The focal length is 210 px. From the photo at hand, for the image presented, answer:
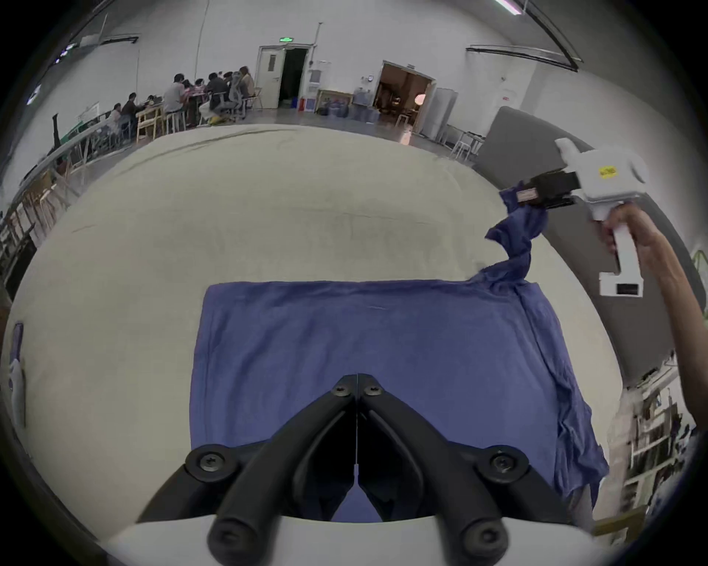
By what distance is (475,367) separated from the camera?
22.3 cm

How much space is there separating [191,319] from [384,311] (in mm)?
226

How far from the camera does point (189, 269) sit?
223 millimetres

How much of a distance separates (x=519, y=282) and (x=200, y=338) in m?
0.521

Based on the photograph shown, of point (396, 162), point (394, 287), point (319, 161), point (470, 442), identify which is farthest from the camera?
point (396, 162)

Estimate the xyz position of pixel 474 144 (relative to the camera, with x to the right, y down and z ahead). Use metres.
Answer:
(3.476, -4.061, 4.583)

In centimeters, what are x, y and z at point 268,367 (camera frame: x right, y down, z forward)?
(-8.2, 8.1, 18.1)

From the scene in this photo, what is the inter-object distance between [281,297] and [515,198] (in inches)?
15.49

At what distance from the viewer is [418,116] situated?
16.860ft

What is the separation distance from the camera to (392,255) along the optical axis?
319mm

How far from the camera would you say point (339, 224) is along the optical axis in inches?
13.44

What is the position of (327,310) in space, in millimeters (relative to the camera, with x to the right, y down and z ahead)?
(-31, 31, 235)

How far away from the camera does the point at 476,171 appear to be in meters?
1.074

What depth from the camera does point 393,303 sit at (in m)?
0.260

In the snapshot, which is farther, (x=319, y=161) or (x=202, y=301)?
(x=319, y=161)

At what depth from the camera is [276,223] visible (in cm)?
31.1

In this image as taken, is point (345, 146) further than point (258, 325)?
Yes

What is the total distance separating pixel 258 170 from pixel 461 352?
547 mm

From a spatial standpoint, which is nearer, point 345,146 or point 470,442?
point 470,442

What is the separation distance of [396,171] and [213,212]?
0.531 m

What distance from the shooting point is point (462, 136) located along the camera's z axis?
15.271ft

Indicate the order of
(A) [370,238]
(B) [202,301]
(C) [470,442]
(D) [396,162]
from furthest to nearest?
(D) [396,162], (A) [370,238], (B) [202,301], (C) [470,442]

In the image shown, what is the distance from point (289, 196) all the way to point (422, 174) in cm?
50.0
